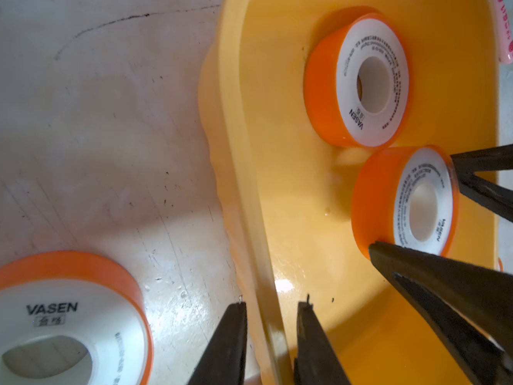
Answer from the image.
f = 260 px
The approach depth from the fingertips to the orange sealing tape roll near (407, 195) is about 5 centimeters.
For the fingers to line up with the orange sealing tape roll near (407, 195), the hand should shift 7 centimeters to the right.
